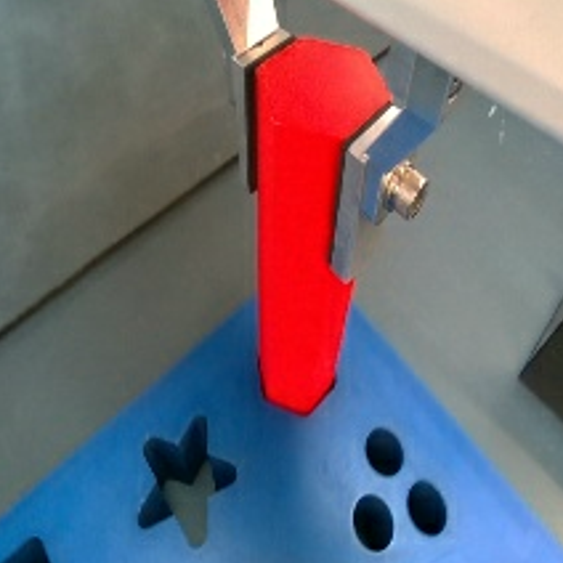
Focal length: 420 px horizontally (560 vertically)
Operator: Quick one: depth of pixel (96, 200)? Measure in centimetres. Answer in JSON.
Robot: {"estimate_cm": 30.0}
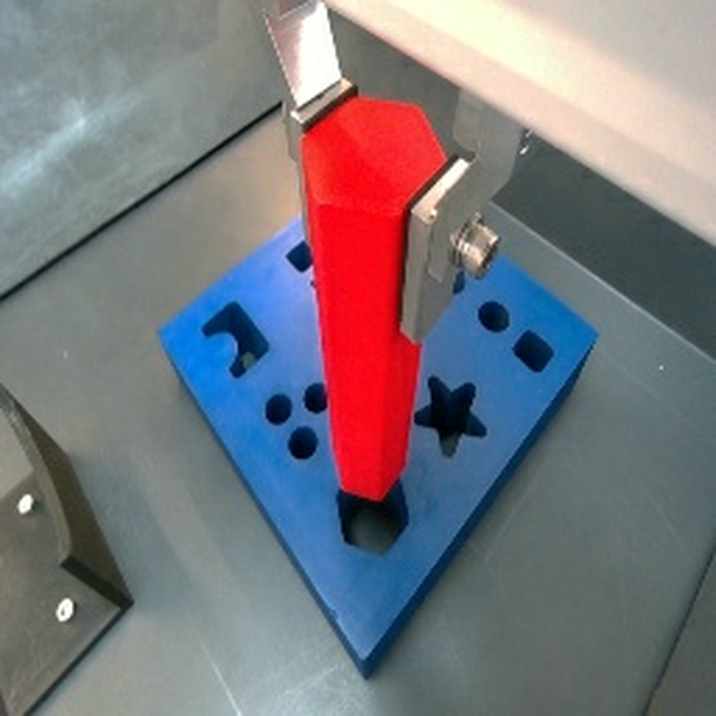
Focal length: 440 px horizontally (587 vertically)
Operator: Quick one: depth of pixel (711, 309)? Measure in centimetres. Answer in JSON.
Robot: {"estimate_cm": 33.1}
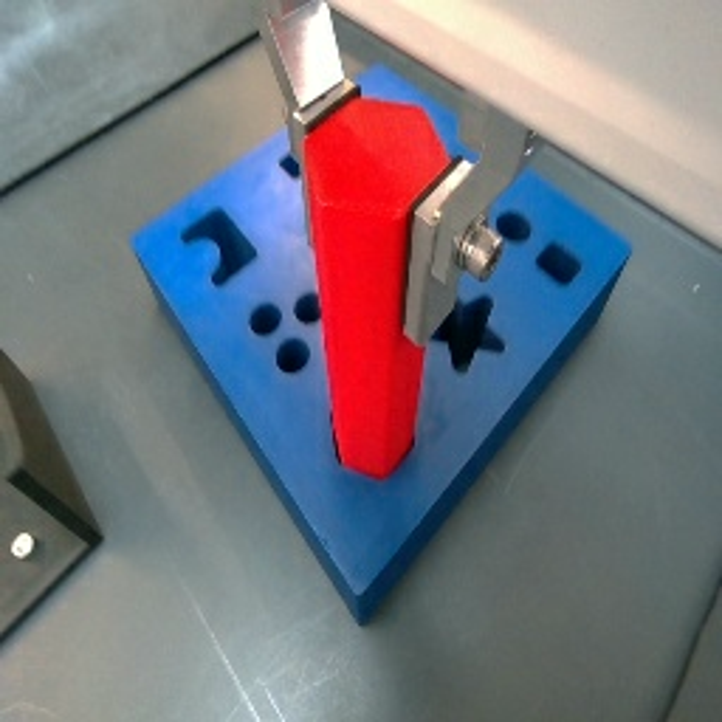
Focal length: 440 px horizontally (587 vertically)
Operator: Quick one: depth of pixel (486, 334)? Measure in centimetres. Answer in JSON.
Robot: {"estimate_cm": 24.9}
